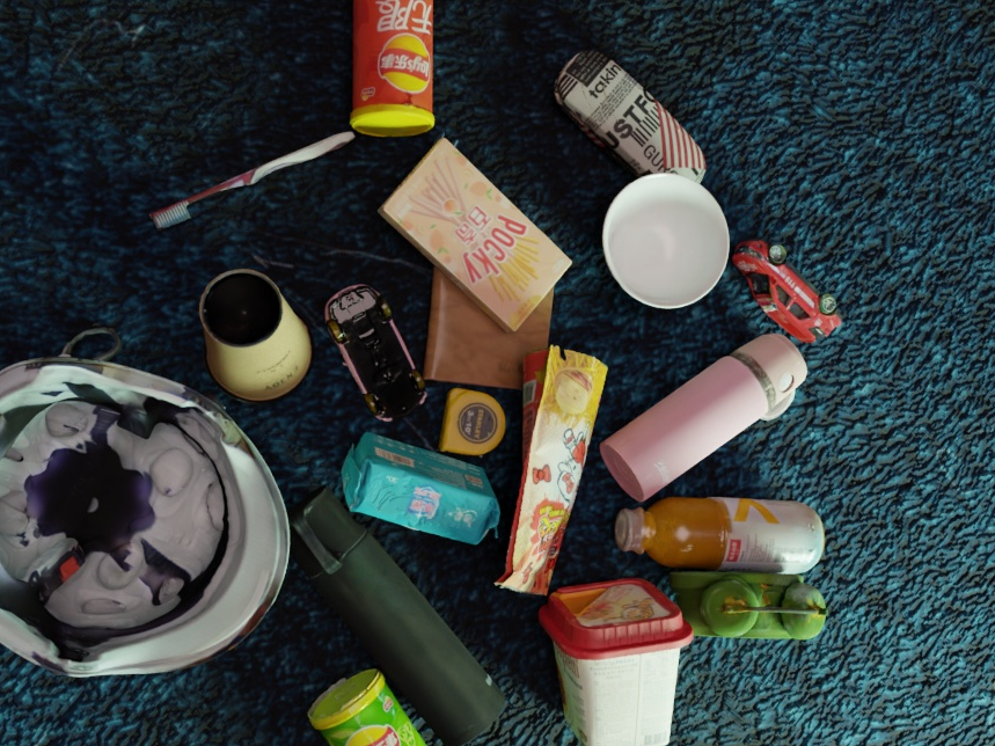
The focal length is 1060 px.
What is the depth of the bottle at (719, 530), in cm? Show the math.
Opposite edges: (614, 529), (825, 539)
Physical span across the view ~ 19.3 cm
Span in the image = sqrt((825 - 614)**2 + (539 - 529)**2) = 211 px
Depth = focal length * physical span / span in the image = 1060 * 19.3 / 211 = 97.0 cm
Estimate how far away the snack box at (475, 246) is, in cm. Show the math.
Opposite edges: (409, 174), (543, 299)
Physical span across the view ~ 15.9 cm
Span in the image = sqrt((543 - 409)**2 + (299 - 174)**2) = 183 px
Depth = focal length * physical span / span in the image = 1060 * 15.9 / 183 = 92.1 cm
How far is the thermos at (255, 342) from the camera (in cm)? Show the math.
Opposite edges: (255, 270), (255, 401)
Physical span across the view ~ 10.4 cm
Span in the image = 401 - 270 = 131 px
Depth = focal length * physical span / span in the image = 1060 * 10.4 / 131 = 84.2 cm
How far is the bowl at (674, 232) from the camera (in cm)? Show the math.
Opposite edges: (665, 173), (665, 309)
Physical span across the view ~ 12.3 cm
Span in the image = 309 - 173 = 136 px
Depth = focal length * physical span / span in the image = 1060 * 12.3 / 136 = 95.9 cm
